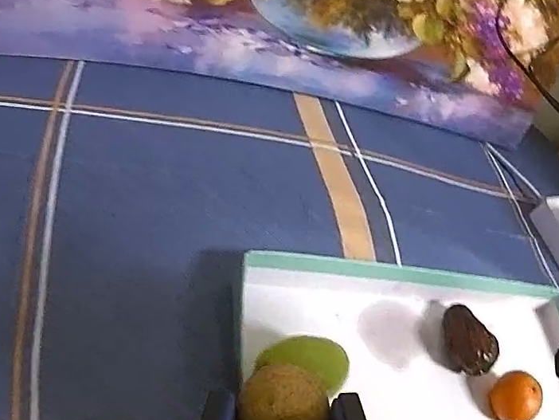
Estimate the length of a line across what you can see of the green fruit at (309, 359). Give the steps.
Physical size ≈ 4.4 cm
Edge pixels: (269, 346), (347, 373)
Size in pixels = √((347 − 269)² + (373 − 346)²) = 83 px
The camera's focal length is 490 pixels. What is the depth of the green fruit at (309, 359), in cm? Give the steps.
Depth = focal length × physical size / size in pixels = 490 × 4.4 / 83 = 26.0 cm
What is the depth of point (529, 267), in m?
0.425
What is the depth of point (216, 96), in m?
0.386
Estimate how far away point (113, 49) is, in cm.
35.7
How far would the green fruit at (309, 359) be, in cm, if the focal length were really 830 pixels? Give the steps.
Depth = focal length × physical size / size in pixels = 830 × 4.4 / 83 = 44.0 cm
